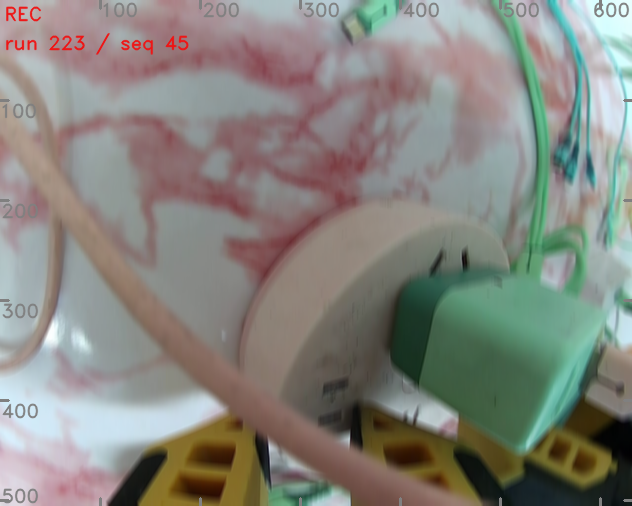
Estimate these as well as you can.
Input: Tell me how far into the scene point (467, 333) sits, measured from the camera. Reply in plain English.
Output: Depth: 0.064 m.
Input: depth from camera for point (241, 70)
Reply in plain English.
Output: Around 0.073 m.
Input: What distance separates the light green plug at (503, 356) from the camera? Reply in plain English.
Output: About 0.056 m from the camera.
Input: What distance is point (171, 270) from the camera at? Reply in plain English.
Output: Approximately 0.081 m.
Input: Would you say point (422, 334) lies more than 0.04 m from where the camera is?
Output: yes
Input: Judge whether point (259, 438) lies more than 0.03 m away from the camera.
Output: yes
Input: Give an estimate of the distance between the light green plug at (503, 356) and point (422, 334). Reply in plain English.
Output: Roughly 0.023 m in a straight line.
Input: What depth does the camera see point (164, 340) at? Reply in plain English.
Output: I'd say 0.082 m.
